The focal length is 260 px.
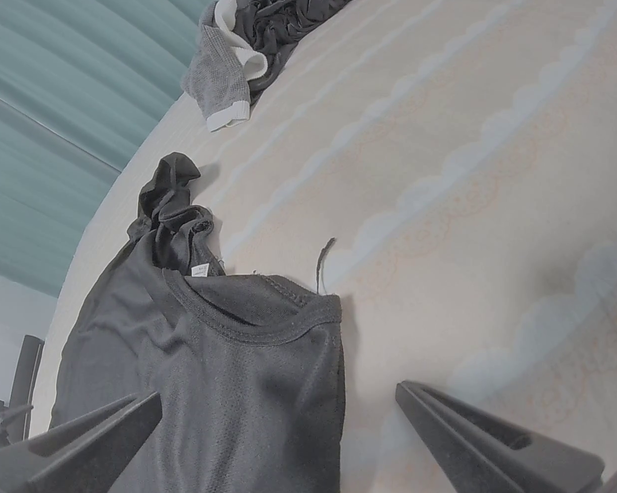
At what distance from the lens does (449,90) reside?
0.139 metres

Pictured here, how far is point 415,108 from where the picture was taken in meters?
0.148

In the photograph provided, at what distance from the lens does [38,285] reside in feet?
5.385

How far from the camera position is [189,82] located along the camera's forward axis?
1.176ft

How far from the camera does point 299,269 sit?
141mm

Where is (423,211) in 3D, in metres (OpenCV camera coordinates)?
(0.053, -0.017, 0.116)

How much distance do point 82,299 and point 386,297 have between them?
675mm

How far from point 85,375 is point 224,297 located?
1.116 ft

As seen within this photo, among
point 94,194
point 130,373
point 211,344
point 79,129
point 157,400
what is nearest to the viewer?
point 157,400

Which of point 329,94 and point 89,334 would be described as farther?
point 89,334

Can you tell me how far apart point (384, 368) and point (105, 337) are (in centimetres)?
35.7

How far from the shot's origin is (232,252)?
184mm

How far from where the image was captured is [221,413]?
11.8 centimetres

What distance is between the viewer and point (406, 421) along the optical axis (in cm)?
7.9

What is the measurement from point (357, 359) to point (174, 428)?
0.132 meters

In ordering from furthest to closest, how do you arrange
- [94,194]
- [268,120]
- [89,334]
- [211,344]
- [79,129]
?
[94,194]
[79,129]
[89,334]
[268,120]
[211,344]

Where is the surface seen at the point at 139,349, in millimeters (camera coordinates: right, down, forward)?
(-160, 98, 201)

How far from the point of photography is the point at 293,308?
125 millimetres

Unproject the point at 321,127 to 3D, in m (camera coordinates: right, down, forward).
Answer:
(0.012, -0.093, 0.195)

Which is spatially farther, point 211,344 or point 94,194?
point 94,194

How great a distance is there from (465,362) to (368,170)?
0.358ft

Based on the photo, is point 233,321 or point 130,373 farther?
point 130,373

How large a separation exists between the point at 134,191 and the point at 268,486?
27.08 inches
